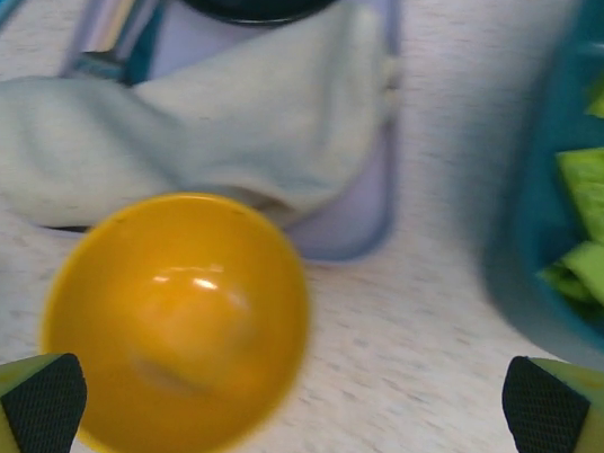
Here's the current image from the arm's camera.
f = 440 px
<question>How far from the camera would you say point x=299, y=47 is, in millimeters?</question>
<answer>267</answer>
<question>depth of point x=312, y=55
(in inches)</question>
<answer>10.3</answer>
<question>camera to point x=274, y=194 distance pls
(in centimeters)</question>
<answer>22.8</answer>
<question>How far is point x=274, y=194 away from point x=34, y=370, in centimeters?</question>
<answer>16.0</answer>
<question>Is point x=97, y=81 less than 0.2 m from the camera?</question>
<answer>no</answer>
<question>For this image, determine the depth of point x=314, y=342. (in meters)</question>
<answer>0.231</answer>
